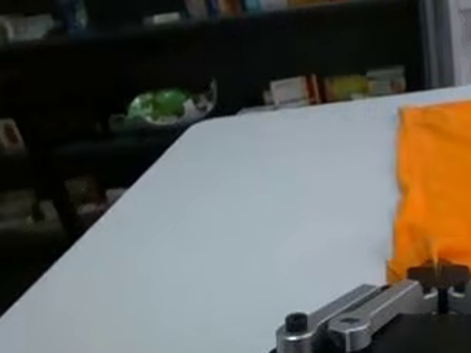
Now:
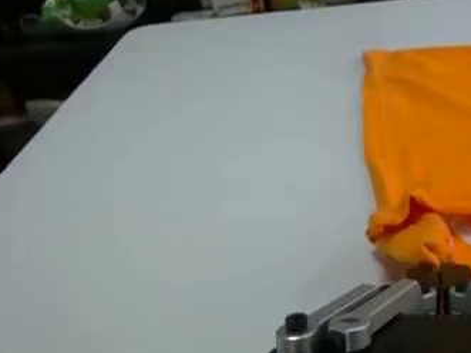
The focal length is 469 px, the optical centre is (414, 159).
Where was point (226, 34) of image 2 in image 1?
[281, 123]
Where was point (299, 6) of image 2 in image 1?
[351, 97]
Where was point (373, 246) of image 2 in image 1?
hidden
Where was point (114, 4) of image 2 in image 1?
[188, 103]
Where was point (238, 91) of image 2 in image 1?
[287, 174]
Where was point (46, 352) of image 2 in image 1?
out of view
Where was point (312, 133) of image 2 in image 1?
[353, 211]
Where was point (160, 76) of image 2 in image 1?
[219, 161]
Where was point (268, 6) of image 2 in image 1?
[323, 99]
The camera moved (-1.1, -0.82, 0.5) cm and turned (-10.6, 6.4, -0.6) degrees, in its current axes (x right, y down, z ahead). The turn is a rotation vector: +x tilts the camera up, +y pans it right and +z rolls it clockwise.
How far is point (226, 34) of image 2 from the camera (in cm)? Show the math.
Match in image 1: (281, 123)
Lens distortion: small
Corrected for the turn = (281, 123) rotated by (10.6, -6.4, 0.6) degrees = (217, 28)
Disparity in x = 217 - 226 = -9 px, too small to triangulate
Depth ~ 57.3 cm
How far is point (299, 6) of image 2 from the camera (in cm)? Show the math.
Match in image 1: (351, 97)
Lens distortion: small
Corrected for the turn = (351, 97) rotated by (10.6, -6.4, 0.6) degrees = (294, 2)
Disparity in x = 294 - 299 = -5 px, too small to triangulate
Depth ~ 165.9 cm
